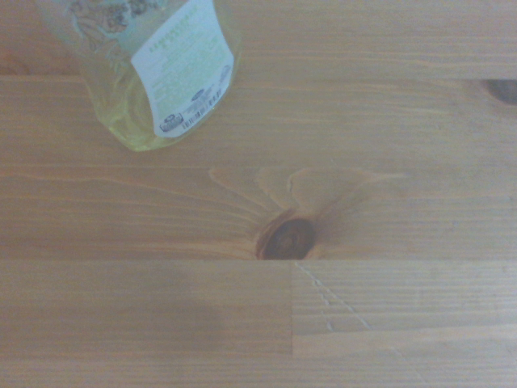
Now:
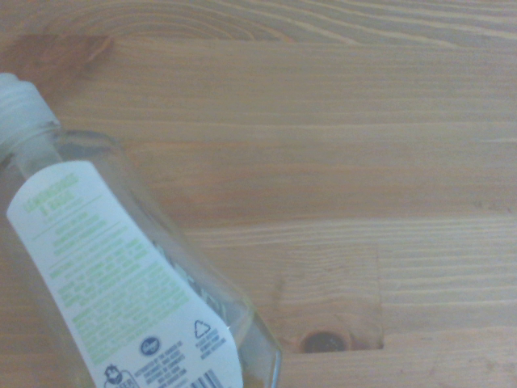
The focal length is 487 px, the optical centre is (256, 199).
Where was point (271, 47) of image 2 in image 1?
out of view
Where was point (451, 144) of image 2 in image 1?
out of view
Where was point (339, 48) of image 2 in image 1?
out of view
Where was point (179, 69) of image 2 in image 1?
out of view
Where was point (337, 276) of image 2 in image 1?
out of view
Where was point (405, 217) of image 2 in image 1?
out of view
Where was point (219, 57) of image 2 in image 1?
out of view
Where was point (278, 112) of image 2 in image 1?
out of view
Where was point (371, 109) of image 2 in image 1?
out of view
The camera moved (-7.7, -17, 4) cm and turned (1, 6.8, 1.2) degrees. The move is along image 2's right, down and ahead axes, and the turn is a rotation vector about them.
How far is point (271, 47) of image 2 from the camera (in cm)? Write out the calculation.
Match in image 1: out of view, so can't triangulate
Estimated depth ~ 22.7 cm
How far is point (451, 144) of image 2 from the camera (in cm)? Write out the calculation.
Match in image 1: out of view, so can't triangulate
Estimated depth ~ 23.4 cm
